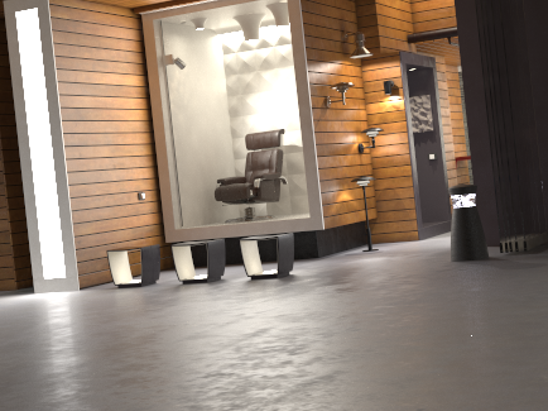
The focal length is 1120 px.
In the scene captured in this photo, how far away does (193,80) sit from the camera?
13.7 metres

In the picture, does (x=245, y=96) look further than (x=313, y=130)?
Yes

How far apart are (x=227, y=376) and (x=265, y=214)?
9.02 meters

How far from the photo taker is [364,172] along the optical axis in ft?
44.4

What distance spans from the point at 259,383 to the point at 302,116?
291 inches

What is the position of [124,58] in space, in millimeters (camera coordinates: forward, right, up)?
(12701, -1701, 1665)

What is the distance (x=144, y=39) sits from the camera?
13.1 metres

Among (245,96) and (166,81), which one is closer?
(166,81)

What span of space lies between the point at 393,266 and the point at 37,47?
4343mm

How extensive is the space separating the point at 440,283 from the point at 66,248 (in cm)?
461

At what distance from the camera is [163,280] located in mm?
11722

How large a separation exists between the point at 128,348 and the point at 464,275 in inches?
129

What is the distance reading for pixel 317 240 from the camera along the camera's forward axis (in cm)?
1250

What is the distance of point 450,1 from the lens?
14.6 meters

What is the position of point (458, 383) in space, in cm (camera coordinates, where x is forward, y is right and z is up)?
(460, 76, -73)

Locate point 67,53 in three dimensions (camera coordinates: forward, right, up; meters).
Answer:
(11.72, -2.16, 1.59)

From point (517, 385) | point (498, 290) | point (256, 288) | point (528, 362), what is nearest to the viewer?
point (517, 385)

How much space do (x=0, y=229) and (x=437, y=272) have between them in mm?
5447

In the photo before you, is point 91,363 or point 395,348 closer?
point 395,348

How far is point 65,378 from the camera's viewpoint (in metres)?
5.84

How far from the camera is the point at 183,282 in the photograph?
11.0 meters

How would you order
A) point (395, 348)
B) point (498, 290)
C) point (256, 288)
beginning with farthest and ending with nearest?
point (256, 288) > point (498, 290) > point (395, 348)

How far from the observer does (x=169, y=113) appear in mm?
13133
